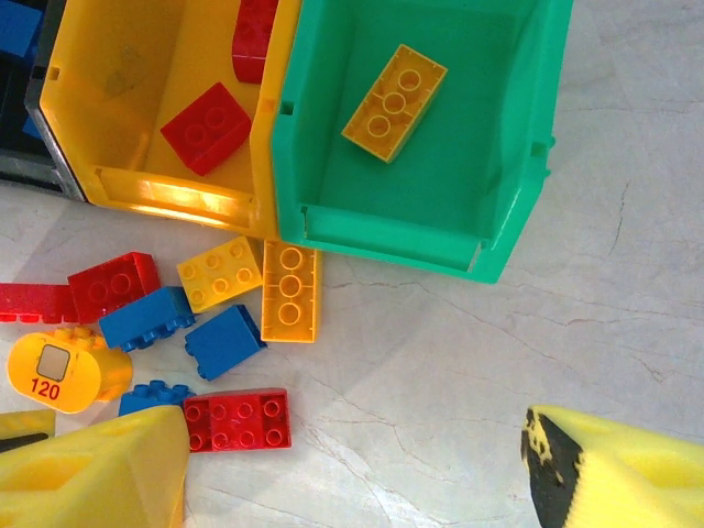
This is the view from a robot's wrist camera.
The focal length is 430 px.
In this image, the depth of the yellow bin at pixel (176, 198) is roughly 24.3 cm.
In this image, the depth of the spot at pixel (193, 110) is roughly 26.1 cm.
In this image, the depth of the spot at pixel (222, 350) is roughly 25.9 cm.
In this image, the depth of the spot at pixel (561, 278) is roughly 25.2 cm.
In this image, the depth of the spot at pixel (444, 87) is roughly 26.7 cm.
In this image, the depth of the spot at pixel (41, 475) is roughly 7.0 cm.
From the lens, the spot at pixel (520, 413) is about 24.9 cm away.
